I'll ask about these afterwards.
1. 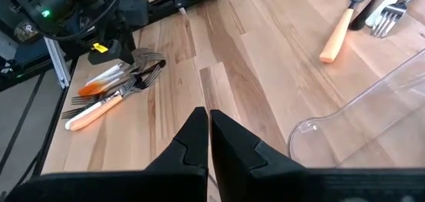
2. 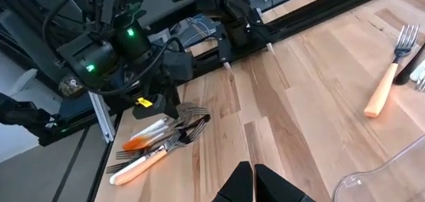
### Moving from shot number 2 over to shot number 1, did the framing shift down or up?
down

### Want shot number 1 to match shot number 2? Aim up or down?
up

